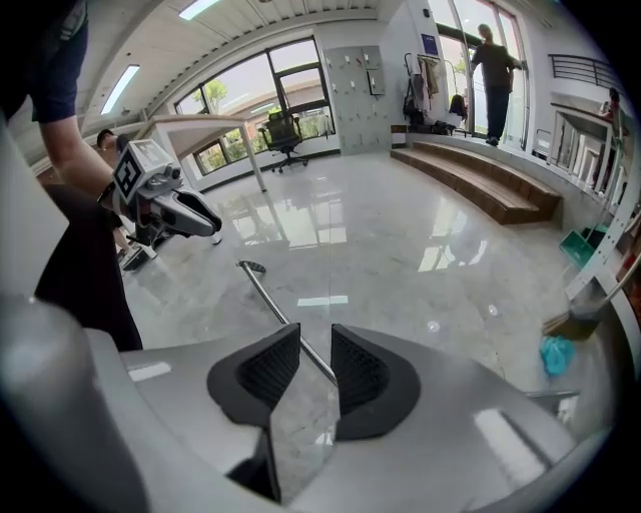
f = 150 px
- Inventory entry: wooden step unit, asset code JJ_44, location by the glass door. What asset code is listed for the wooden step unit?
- The asset code listed for the wooden step unit is JJ_44.
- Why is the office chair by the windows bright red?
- The office chair by the windows is black, not red.
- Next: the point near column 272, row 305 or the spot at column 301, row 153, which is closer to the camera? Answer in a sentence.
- The point near column 272, row 305 is in front.
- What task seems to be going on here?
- The gripper seems to be picking up or holding a thin metal rod above the shiny floor.
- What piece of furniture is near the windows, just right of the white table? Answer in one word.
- Chair
